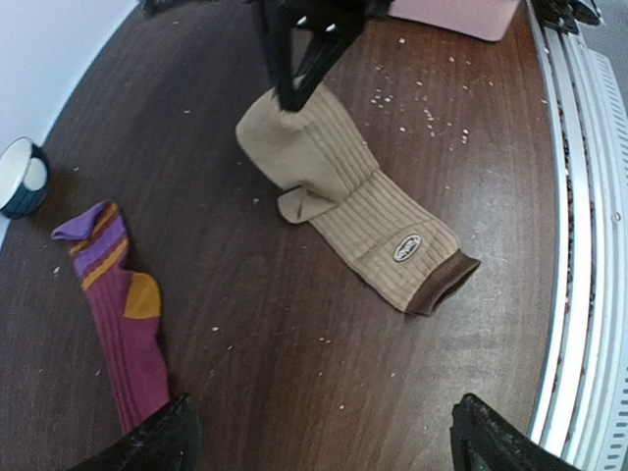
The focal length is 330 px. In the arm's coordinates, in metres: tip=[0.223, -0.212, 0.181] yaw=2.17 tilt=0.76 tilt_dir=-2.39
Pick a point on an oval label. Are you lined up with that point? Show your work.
Oval label: pixel (408, 245)
Spot straight below the gripper: (355, 377)
Offset right in the image ≈ 0.046 m
Offset up in the image ≈ 0.107 m
Image right, in the arm's axes = (cos(yaw), sin(yaw)) = (cos(2.17), sin(2.17)) = (-0.564, 0.826)
Image up, in the arm's axes = (-sin(yaw), cos(yaw)) = (-0.826, -0.564)
Move = offset right × image right + offset up × image up = 0.046 × (-0.564, 0.826) + 0.107 × (-0.826, -0.564) = (-0.114, -0.022) m
Goal = tip + move = (0.223, -0.212) + (-0.114, -0.022) = (0.109, -0.234) m
Length of the move = √((-0.114)² + (-0.022)²) = 0.116 m
Lined up (within 0.02 m)? 0.116 ≥ 0.02, so no
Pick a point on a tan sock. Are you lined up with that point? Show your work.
Tan sock: pixel (312, 152)
Spot straight below the gripper: (355, 377)
Offset right in the image ≈ -0.025 m
Offset up in the image ≈ 0.161 m
Image right, in the arm's axes = (cos(yaw), sin(yaw)) = (cos(2.17), sin(2.17)) = (-0.564, 0.826)
Image up, in the arm's axes = (-sin(yaw), cos(yaw)) = (-0.826, -0.564)
Move = offset right × image right + offset up × image up = -0.025 × (-0.564, 0.826) + 0.161 × (-0.826, -0.564) = (-0.119, -0.111) m
Goal = tip + move = (0.223, -0.212) + (-0.119, -0.111) = (0.104, -0.323) m
Length of the move = √((-0.119)² + (-0.111)²) = 0.163 m
Lined up (within 0.02 m)? 0.163 ≥ 0.02, so no
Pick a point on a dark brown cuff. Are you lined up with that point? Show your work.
Dark brown cuff: pixel (449, 275)
Spot straight below the gripper: (355, 377)
Offset right in the image ≈ 0.080 m
Offset up in the image ≈ 0.080 m
Image right, in the arm's axes = (cos(yaw), sin(yaw)) = (cos(2.17), sin(2.17)) = (-0.564, 0.826)
Image up, in the arm's axes = (-sin(yaw), cos(yaw)) = (-0.826, -0.564)
Move = offset right × image right + offset up × image up = 0.080 × (-0.564, 0.826) + 0.080 × (-0.826, -0.564) = (-0.111, 0.021) m
Goal = tip + move = (0.223, -0.212) + (-0.111, 0.021) = (0.112, -0.191) m
Length of the move = √((-0.111)² + 0.021²) = 0.113 m
Lined up (within 0.02 m)? 0.113 ≥ 0.02, so no
